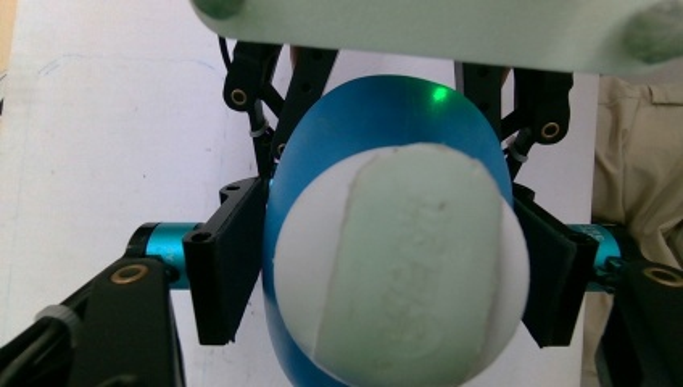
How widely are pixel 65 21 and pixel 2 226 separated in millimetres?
188

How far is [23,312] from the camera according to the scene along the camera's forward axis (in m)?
0.298

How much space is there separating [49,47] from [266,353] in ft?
1.074

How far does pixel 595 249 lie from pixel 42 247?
1.268 ft

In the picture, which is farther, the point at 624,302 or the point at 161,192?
the point at 161,192

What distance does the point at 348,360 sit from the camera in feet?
0.182

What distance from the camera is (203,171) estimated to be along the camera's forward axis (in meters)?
0.294

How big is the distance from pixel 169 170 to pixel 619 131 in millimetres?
452

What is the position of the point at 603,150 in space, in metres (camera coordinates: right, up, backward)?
(0.285, 0.047, -0.377)

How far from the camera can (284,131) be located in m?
0.114

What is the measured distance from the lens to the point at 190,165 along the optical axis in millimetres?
295

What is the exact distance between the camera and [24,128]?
0.306 meters

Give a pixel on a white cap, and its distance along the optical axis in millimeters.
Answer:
(395,266), 52 millimeters

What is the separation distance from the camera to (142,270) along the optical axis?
68 millimetres

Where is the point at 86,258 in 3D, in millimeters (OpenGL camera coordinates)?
(-218, -56, -296)

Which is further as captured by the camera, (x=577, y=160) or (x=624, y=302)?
(x=577, y=160)

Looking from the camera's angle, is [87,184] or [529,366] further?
[87,184]

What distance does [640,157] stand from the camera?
374 mm
